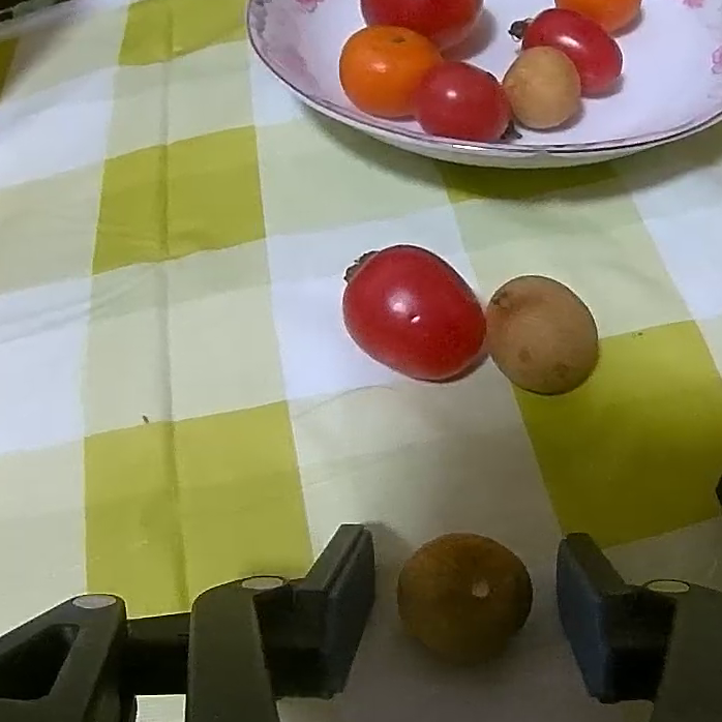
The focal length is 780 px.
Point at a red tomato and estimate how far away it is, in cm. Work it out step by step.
Position in the image: (413, 313)
Edges: (362, 257), (465, 376)
Apparent size = sqrt((465 - 362)^2 + (376 - 257)^2) = 157 px
Actual size ≈ 3.8 cm
Depth = focal length * actual size / apparent size = 780 * 3.8 / 157 = 18.9 cm
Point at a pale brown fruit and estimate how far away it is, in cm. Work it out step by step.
Position in the image: (542, 334)
Edges: (541, 276), (544, 395)
Apparent size = sqrt((544 - 541)^2 + (395 - 276)^2) = 119 px
Actual size ≈ 2.9 cm
Depth = focal length * actual size / apparent size = 780 * 2.9 / 119 = 19.0 cm
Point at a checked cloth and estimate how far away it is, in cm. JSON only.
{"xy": [162, 319], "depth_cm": 20.7}
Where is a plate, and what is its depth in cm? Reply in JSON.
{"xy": [680, 132], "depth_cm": 20.4}
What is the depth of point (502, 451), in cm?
18.9
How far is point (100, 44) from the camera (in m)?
0.285
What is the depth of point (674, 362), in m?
0.204
